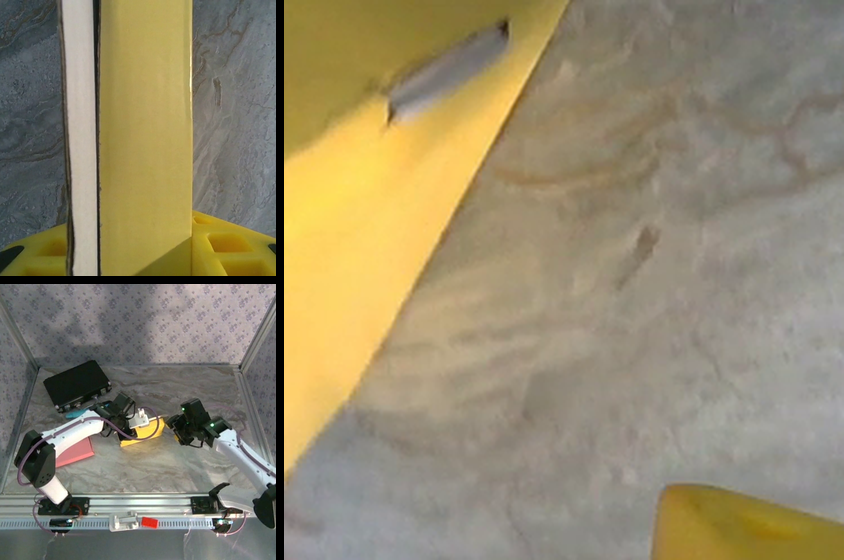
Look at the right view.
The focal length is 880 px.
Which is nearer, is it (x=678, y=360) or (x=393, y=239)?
(x=393, y=239)

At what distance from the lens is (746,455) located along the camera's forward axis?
0.268m

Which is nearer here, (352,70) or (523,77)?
(352,70)

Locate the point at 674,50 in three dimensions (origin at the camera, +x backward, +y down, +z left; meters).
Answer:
(-0.222, -0.057, -0.027)

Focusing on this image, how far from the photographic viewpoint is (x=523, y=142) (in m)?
0.255

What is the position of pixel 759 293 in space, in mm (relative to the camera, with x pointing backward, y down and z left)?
(-242, 3, -50)

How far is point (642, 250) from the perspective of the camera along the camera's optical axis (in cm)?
25.3

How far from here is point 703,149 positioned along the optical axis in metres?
0.231

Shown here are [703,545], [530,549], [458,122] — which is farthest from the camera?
[530,549]

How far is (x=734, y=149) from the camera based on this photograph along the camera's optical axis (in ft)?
0.745

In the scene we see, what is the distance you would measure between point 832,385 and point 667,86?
89 millimetres

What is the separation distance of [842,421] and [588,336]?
0.239ft

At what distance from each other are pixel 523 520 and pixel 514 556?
19mm

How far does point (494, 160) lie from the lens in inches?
10.32

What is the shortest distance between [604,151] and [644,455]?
0.099 metres

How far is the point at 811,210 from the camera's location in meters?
0.226

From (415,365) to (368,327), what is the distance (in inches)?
2.15

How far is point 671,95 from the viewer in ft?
0.748

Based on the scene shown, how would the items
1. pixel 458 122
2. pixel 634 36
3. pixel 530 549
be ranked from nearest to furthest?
pixel 458 122 → pixel 634 36 → pixel 530 549

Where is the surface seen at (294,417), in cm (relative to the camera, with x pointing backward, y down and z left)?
(-24.4, 3.9, 7.6)

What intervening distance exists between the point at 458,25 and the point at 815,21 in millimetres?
83

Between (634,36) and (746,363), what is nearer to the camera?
(634,36)

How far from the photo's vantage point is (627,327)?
267 millimetres
